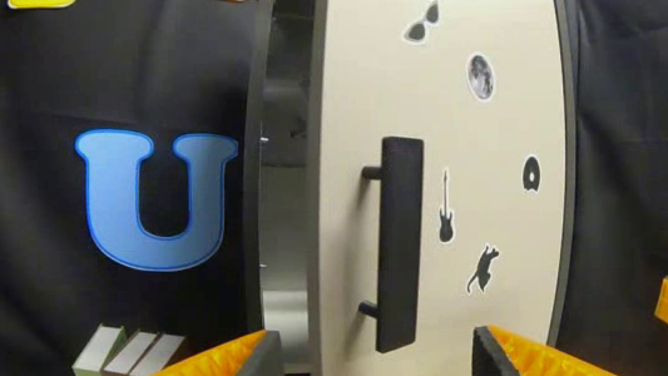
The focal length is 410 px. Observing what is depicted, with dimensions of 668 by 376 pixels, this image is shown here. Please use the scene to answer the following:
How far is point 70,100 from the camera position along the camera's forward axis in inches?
29.23

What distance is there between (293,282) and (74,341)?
61.5cm

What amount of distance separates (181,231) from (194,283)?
0.137m

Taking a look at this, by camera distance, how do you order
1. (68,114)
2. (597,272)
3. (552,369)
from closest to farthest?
1. (552,369)
2. (68,114)
3. (597,272)

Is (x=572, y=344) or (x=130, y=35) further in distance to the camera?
(x=572, y=344)

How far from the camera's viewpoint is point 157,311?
0.817 meters

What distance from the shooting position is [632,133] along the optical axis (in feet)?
3.099

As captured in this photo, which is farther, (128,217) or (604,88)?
(604,88)

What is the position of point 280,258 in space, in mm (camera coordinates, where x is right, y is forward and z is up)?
(-101, 731, -150)

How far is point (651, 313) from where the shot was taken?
2.692 ft

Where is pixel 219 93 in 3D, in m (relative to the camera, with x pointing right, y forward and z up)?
(-0.261, 0.855, 0.235)

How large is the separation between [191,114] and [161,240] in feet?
1.043

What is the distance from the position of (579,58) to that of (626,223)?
669 mm

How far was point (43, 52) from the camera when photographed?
0.712 m

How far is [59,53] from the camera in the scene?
0.724m

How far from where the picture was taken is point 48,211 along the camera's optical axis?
0.745 m

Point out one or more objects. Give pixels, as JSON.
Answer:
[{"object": "white cabinet door", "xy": [441, 191]}]

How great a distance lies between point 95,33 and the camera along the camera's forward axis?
745mm
